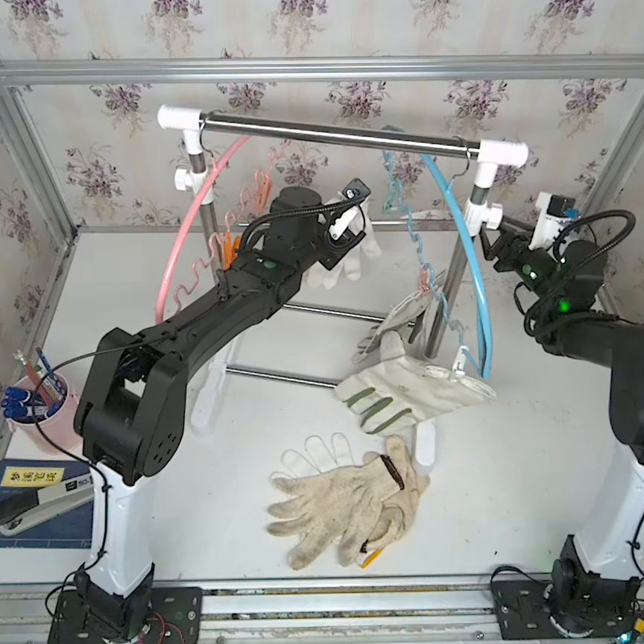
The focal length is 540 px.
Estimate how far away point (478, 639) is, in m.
0.734
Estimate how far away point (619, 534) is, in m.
0.610
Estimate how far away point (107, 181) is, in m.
1.187
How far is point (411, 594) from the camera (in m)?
0.786
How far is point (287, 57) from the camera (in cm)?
98.8
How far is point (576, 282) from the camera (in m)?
0.753
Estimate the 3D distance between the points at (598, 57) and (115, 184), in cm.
98.7
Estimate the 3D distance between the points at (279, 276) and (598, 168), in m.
0.848
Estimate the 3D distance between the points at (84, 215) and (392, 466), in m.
0.872
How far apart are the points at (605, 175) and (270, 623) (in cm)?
106.4
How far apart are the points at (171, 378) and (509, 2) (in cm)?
83.9
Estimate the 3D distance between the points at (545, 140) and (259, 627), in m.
1.018
